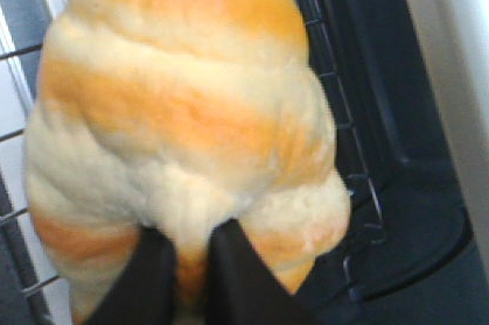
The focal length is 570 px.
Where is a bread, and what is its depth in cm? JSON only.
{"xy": [180, 120], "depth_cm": 10.3}
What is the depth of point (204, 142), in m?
0.103
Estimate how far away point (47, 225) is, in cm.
12.1
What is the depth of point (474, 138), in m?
0.114
